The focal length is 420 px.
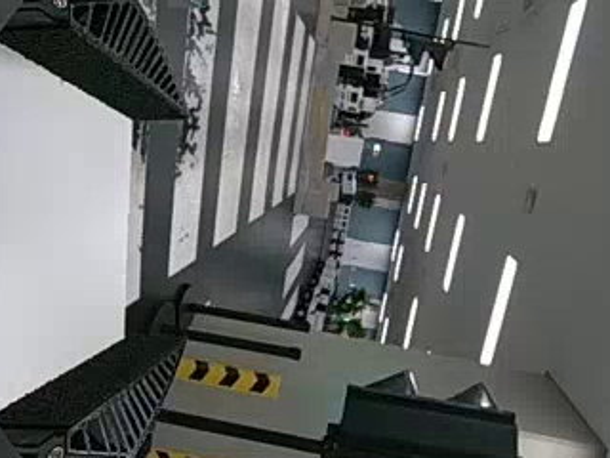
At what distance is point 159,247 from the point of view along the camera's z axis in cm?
242.8

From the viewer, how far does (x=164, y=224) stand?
2.449m

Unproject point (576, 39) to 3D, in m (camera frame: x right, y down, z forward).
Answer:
(2.357, -1.651, 3.380)

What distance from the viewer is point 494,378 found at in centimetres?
280.3

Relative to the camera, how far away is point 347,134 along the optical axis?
29.058 feet

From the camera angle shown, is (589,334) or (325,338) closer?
(589,334)

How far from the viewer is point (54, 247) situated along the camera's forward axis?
1.662 ft

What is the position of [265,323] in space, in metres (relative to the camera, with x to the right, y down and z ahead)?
(-0.258, 0.640, 2.836)

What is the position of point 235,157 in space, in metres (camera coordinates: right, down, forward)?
(-0.559, -0.586, 3.429)

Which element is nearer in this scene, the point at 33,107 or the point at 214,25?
the point at 33,107

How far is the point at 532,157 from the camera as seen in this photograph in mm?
3927

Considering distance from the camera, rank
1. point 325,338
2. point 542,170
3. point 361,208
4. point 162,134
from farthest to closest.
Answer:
point 361,208
point 542,170
point 325,338
point 162,134

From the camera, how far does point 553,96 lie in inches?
142.61

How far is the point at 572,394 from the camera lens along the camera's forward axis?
2602 millimetres

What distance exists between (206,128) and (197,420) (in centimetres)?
181.2

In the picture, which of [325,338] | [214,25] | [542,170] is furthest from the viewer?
[542,170]

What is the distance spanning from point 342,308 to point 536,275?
7561 millimetres

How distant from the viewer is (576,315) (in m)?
2.700

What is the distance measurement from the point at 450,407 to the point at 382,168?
1359.8 cm

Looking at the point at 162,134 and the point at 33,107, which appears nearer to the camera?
the point at 33,107

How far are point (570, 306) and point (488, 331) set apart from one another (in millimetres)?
1580

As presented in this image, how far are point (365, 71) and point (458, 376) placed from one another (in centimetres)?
751.2

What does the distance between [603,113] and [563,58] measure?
105.3cm
